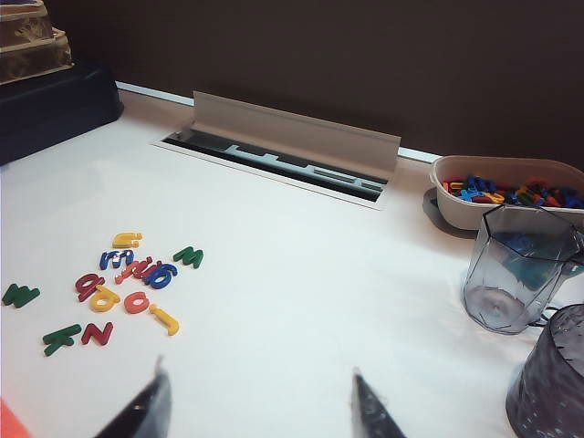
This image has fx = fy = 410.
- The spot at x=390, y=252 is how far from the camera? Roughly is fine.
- 0.49 m
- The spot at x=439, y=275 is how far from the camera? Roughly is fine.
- 0.46 m
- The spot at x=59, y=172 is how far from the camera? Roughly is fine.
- 0.61 m
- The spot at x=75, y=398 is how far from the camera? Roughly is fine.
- 0.34 m
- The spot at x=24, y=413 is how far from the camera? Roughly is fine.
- 0.33 m
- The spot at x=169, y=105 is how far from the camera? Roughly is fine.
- 0.81 m
